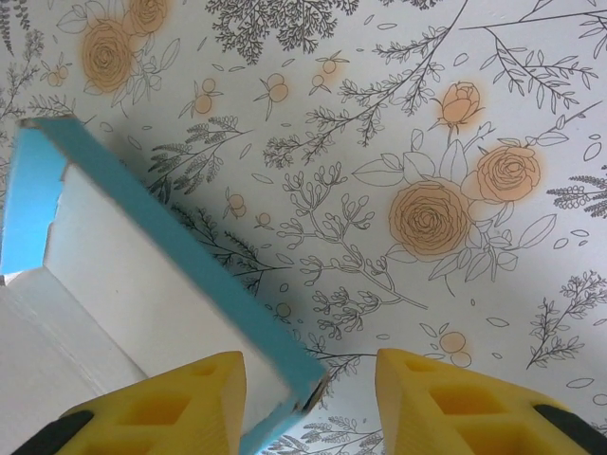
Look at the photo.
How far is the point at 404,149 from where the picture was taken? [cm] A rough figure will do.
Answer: 18
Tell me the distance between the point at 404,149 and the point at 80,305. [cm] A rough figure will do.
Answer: 25
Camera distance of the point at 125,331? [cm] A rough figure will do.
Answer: 25
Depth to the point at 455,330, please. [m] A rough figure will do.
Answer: 0.19
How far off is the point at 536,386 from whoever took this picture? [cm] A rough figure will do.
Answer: 18
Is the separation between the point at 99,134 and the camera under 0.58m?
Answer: Yes.
